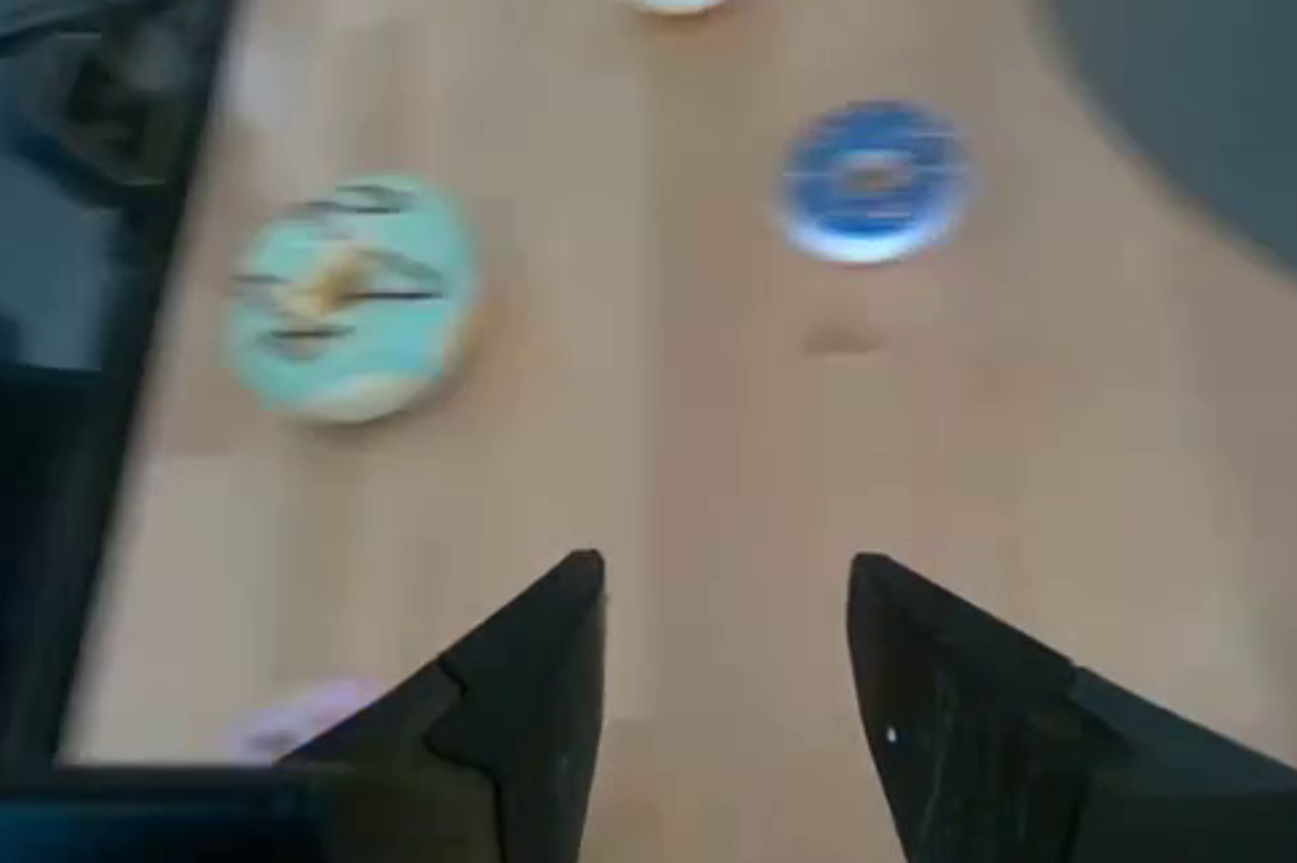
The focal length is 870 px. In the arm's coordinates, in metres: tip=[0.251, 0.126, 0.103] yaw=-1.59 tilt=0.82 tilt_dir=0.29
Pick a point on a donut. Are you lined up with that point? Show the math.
Donut: pixel (355, 286)
Going straight down, the gripper lands at: (839, 719)
Error right in the image ~ -0.124 m
Error up in the image ~ 0.121 m
Image right, in the arm's axes = (cos(yaw), sin(yaw)) = (cos(-1.59), sin(-1.59)) = (-0.019, -1.000)
Image up, in the arm's axes = (-sin(yaw), cos(yaw)) = (1.000, -0.019)
Move = error right * image right + error up * image up = -0.124 * (-0.019, -1.000) + 0.121 * (1.000, -0.019) = (0.123, 0.122) m
Goal = tip + move = (0.251, 0.126) + (0.123, 0.122) = (0.374, 0.248) m
Distance to move = sqrt(0.123**2 + 0.122**2) = 0.173 m
Lined up (within 0.02 m)? 0.173 >= 0.02, so no
